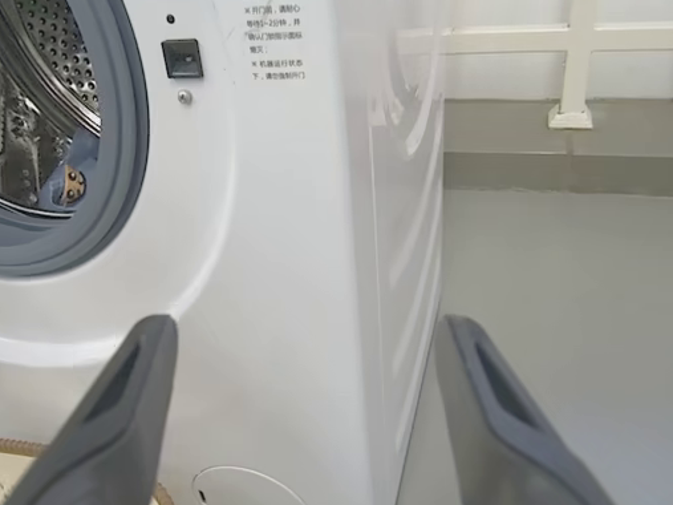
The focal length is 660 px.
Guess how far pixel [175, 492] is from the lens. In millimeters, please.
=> around 550mm
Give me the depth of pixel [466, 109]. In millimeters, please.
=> around 1238mm
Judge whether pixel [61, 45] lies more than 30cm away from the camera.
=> yes
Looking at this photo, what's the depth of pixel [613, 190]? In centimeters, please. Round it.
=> around 110cm
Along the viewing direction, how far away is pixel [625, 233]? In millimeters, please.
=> around 998mm
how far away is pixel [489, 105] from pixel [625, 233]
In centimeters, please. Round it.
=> around 36cm
